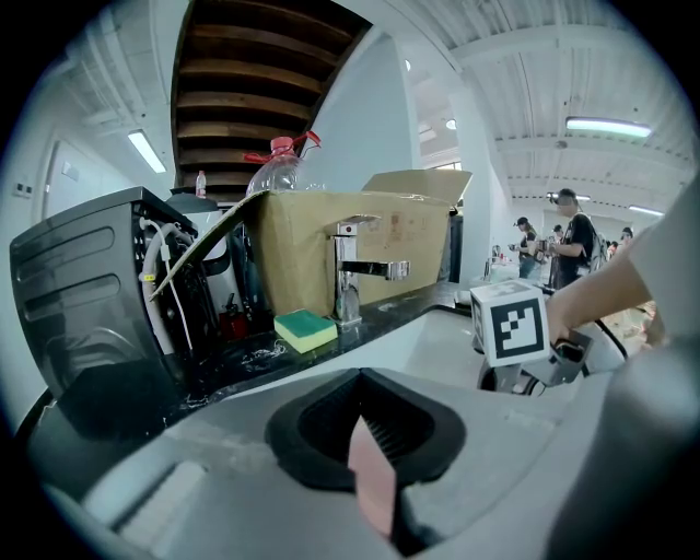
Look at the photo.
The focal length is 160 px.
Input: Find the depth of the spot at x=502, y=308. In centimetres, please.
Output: about 12.1 cm
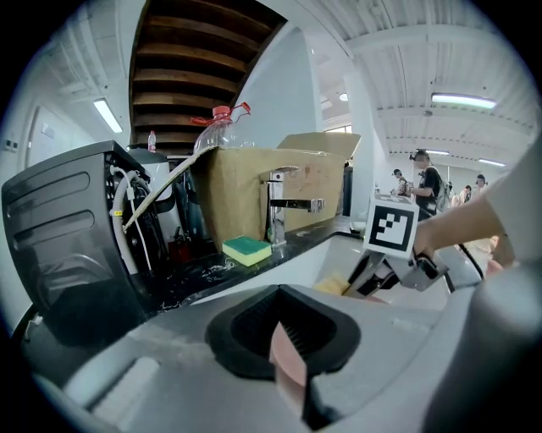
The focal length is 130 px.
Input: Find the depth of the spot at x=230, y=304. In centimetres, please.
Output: about 6.8 cm
